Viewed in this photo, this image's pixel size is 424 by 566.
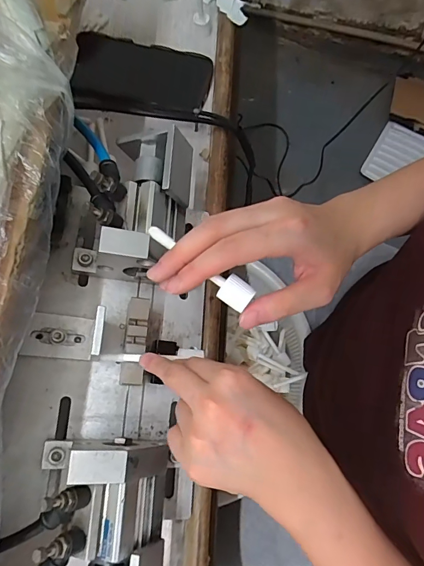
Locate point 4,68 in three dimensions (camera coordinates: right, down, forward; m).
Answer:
(-0.129, -0.134, 0.254)

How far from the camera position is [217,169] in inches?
16.66

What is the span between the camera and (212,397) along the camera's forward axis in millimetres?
228

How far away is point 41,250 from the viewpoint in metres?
0.265

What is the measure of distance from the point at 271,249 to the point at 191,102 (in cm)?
28.9

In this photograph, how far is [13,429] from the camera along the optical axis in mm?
303

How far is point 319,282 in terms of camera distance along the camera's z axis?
9.91 inches

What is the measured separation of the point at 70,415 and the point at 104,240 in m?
0.145

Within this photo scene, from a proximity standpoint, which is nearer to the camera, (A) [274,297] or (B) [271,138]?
(A) [274,297]

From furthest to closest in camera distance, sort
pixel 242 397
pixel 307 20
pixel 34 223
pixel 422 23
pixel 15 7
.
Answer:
pixel 307 20 > pixel 422 23 > pixel 15 7 > pixel 34 223 > pixel 242 397

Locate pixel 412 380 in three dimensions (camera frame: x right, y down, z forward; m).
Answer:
(0.131, 0.064, 0.249)

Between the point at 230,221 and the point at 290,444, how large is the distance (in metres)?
0.141

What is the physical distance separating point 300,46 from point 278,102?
233 mm

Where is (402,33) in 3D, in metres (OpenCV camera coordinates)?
(0.630, -0.823, 1.307)

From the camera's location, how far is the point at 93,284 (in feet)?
1.143

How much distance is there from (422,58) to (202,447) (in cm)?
156.7

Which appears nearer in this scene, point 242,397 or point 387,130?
point 242,397

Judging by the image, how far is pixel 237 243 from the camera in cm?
23.1

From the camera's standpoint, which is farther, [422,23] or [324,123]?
[324,123]

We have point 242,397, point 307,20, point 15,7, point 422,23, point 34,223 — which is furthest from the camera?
point 307,20

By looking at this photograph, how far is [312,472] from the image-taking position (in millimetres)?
232

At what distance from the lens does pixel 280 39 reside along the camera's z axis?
1.497 m

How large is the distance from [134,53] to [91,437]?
42.4 cm
